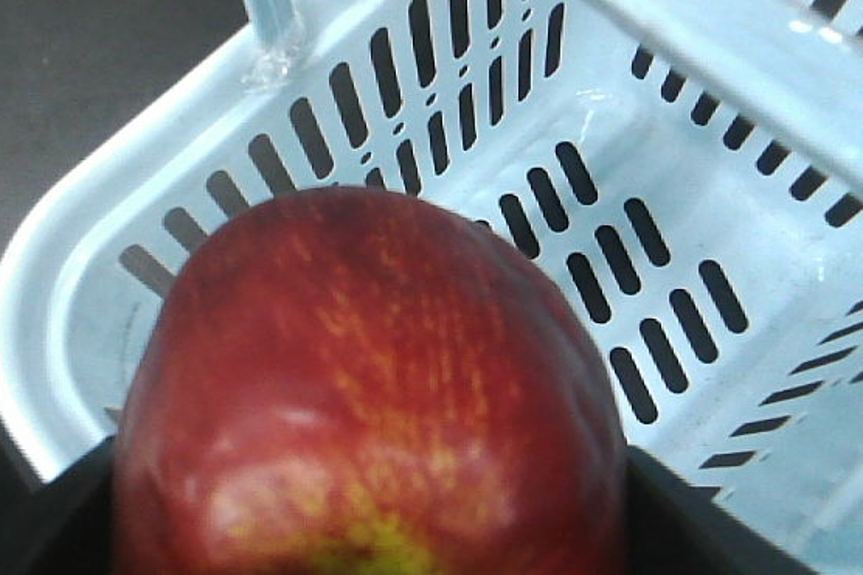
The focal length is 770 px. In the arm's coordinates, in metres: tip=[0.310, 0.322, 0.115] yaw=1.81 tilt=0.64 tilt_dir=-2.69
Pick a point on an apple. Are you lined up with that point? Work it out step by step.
Apple: pixel (370, 454)
Where the gripper would land if it went straight down: (378, 497)
Gap right in the picture: about 0.004 m
Gap up in the picture: about 0.004 m
Picture right, in the arm's axes = (cos(yaw), sin(yaw)) = (cos(1.81), sin(1.81)) = (-0.237, 0.972)
Picture up, in the arm's axes = (-sin(yaw), cos(yaw)) = (-0.972, -0.237)
Move = gap right * picture right + gap up * picture up = 0.004 * (-0.237, 0.972) + 0.004 * (-0.972, -0.237) = (-0.005, 0.003) m
Goal = tip + move = (0.310, 0.322) + (-0.005, 0.003) = (0.305, 0.325) m
Length of the move = sqrt((-0.005)^2 + 0.003^2) = 0.006 m
Lined up (within 0.02 m)? 0.006 < 0.02, so yes
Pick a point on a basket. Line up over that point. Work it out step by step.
Basket: pixel (680, 177)
Where the gripper would land if it went straight down: (378, 497)
Gap right in the picture: about 0.104 m
Gap up in the picture: about 0.139 m
Picture right, in the arm's axes = (cos(yaw), sin(yaw)) = (cos(1.81), sin(1.81)) = (-0.237, 0.972)
Picture up, in the arm's axes = (-sin(yaw), cos(yaw)) = (-0.972, -0.237)
Move = gap right * picture right + gap up * picture up = 0.104 * (-0.237, 0.972) + 0.139 * (-0.972, -0.237) = (-0.160, 0.068) m
Goal = tip + move = (0.310, 0.322) + (-0.160, 0.068) = (0.150, 0.390) m
Length of the move = sqrt((-0.160)^2 + 0.068^2) = 0.174 m
Already lined up (within 0.02 m)? 0.174 >= 0.02, so no
